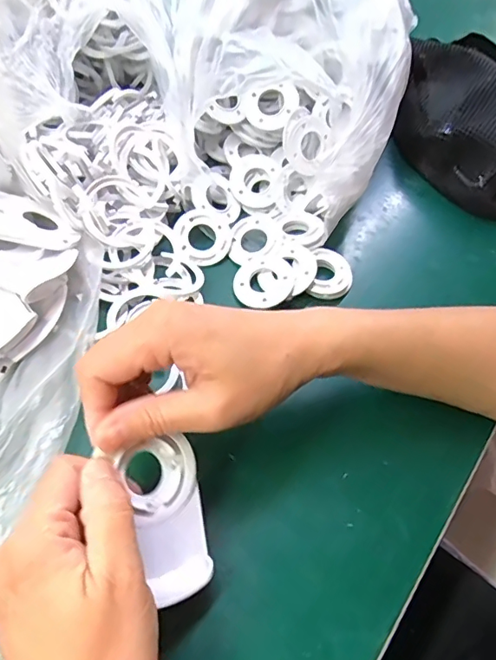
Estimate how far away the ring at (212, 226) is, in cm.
39.1
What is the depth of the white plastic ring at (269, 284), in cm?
37.6
